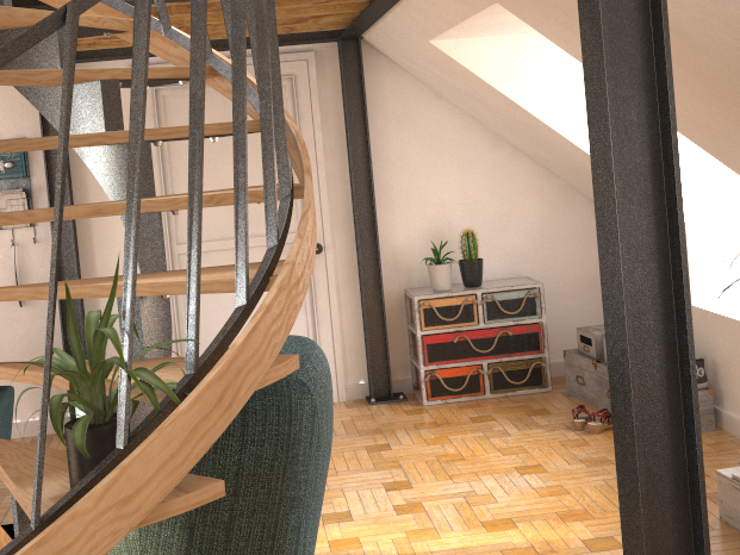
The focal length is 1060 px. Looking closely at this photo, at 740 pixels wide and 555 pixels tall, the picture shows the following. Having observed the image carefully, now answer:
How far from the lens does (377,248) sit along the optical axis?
22.5ft

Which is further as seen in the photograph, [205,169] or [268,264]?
[205,169]

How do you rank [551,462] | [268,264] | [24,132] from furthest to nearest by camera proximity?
[24,132] → [551,462] → [268,264]

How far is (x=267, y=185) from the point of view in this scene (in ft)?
9.82

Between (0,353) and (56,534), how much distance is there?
469cm

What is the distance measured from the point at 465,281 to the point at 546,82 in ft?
5.13

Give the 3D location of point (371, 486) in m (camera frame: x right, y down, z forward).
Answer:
(0.00, 1.02, 5.29)

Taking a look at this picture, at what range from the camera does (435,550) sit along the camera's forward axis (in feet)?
14.5

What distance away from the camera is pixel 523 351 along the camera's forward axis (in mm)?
6787

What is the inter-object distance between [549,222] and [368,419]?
182cm

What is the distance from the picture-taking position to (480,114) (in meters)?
6.67

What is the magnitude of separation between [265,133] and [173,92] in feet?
12.7

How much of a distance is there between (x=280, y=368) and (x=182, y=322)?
4.09 meters

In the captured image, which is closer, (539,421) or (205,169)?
(539,421)

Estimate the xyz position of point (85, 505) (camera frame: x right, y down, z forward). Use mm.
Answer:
(-633, 505, 2372)

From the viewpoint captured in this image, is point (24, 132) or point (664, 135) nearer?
point (664, 135)

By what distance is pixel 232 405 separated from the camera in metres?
2.64

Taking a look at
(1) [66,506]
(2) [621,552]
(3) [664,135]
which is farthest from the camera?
(2) [621,552]

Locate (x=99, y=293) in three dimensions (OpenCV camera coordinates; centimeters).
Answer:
(-80, 5, 310)

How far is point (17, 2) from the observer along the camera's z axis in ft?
14.1

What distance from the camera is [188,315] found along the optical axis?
264cm

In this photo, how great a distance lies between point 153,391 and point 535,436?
3.69m

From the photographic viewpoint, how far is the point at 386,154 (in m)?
6.91
